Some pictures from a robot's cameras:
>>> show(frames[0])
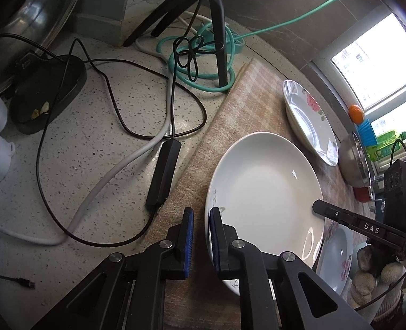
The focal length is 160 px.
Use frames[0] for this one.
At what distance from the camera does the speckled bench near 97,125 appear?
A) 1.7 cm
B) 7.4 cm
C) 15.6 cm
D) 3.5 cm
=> C) 15.6 cm
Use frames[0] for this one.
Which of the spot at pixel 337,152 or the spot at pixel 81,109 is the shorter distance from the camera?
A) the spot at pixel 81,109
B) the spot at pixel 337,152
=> A) the spot at pixel 81,109
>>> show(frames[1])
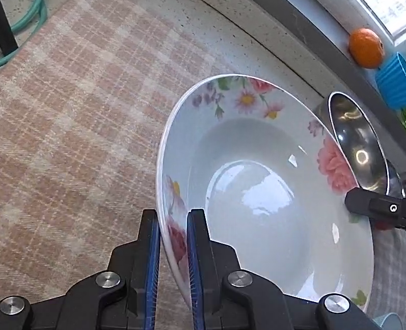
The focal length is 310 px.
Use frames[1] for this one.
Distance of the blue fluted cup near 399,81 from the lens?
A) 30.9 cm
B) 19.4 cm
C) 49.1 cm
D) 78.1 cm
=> C) 49.1 cm
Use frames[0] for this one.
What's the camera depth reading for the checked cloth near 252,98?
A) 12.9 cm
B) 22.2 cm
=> B) 22.2 cm
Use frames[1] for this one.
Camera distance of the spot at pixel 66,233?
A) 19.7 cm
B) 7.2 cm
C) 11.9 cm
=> A) 19.7 cm
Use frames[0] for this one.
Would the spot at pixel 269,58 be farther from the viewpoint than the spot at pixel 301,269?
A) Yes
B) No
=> A) Yes
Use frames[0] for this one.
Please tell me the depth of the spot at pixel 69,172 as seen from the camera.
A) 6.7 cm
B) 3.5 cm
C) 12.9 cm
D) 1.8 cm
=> C) 12.9 cm
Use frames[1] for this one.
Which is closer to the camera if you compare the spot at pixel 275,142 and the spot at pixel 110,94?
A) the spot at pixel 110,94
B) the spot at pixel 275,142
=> B) the spot at pixel 275,142
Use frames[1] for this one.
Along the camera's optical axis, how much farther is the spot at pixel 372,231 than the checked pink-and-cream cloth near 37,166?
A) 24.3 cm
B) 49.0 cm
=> A) 24.3 cm
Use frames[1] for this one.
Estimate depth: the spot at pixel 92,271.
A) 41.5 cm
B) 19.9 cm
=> B) 19.9 cm
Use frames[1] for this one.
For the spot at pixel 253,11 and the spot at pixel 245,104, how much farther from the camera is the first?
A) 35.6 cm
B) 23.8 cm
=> B) 23.8 cm
